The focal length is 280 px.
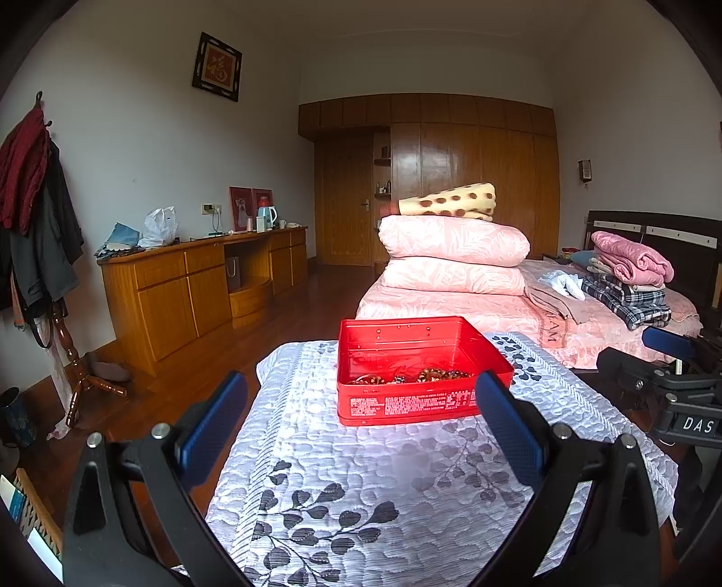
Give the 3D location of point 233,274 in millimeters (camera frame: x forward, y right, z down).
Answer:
(1946, -979, -164)

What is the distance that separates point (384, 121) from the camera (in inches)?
125.53

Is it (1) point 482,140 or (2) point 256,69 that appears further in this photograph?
(1) point 482,140

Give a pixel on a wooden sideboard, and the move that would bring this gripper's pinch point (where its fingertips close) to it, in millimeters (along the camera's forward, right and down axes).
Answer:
(202, 288), offset (1458, -1034, -84)

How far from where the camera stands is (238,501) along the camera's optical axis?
0.206 m

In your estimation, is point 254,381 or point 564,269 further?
point 564,269

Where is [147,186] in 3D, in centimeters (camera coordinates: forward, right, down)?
(141.6, -152.6, -78.2)

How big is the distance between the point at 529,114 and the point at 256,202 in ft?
12.227

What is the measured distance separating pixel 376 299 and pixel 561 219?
10.945 feet

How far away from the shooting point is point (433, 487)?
0.238m

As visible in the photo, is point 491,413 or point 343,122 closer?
point 491,413

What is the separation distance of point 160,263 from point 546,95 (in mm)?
4717

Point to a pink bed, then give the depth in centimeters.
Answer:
[497, 307], 98.1 centimeters

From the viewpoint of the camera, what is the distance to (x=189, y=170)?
5.873ft

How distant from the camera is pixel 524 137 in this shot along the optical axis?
278.2cm

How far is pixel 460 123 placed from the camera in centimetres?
296.2

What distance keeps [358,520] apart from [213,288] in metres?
1.808

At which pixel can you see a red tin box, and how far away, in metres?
[406,401], 0.332 metres

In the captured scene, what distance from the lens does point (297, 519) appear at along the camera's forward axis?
197 mm

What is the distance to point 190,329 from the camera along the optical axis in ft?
4.882
